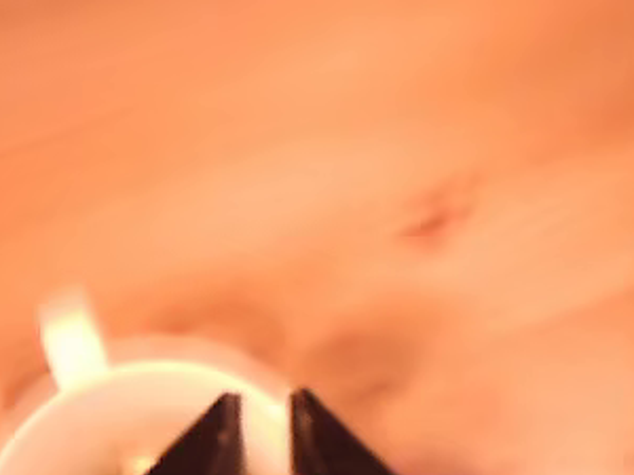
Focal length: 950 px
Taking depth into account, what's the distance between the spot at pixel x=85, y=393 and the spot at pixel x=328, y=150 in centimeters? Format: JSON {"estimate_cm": 15.6}
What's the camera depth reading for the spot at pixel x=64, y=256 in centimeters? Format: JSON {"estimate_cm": 32.9}
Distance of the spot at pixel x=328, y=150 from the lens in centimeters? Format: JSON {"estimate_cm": 35.2}
